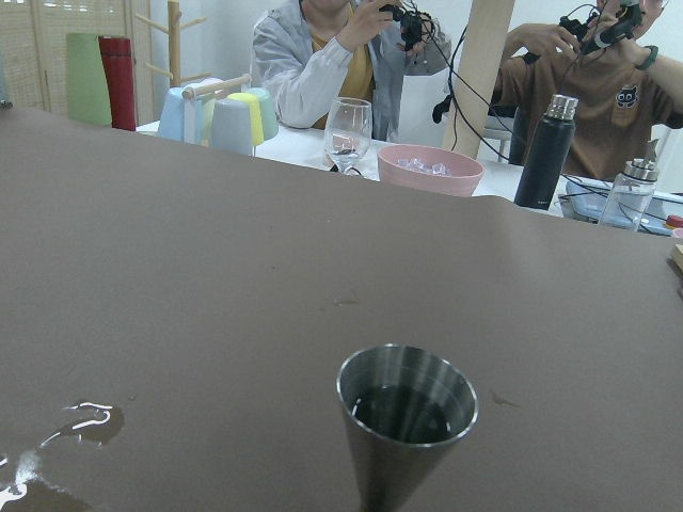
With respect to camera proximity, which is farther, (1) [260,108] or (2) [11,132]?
(1) [260,108]

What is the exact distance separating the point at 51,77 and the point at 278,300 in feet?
5.170

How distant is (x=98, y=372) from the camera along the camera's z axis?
1.034ft

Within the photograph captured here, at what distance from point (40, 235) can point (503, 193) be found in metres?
0.908

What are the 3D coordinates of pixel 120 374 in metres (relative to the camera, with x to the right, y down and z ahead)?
(-0.141, 0.074, 0.316)

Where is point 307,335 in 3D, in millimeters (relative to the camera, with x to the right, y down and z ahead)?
(-26, 59, 379)

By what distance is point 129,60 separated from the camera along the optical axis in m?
0.915

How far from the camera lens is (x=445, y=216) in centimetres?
64.2

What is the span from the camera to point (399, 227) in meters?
0.588

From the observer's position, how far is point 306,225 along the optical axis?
1.841ft

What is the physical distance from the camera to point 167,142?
2.551ft

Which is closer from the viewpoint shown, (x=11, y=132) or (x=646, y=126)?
(x=11, y=132)

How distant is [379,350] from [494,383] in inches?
8.15

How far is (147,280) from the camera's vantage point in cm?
41.9

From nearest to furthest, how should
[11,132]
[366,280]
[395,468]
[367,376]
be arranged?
[395,468] → [367,376] → [366,280] → [11,132]

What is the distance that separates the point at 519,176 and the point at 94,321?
1107mm

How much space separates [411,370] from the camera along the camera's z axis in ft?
0.600

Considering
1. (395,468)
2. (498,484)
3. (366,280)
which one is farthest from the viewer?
(366,280)

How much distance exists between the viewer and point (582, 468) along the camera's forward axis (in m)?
0.294

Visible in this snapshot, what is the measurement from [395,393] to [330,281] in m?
0.275

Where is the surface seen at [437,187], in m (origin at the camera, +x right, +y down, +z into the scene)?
(0.157, -0.119, 0.823)

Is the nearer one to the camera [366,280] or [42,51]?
[366,280]

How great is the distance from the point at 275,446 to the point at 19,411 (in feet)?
0.481
